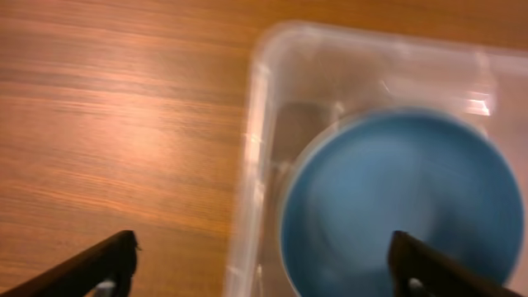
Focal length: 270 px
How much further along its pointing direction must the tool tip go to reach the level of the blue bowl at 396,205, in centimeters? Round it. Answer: 15 centimeters
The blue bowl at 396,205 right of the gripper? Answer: yes
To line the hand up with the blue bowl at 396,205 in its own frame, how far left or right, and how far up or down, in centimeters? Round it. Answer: 14 centimeters to the right, 10 centimeters down
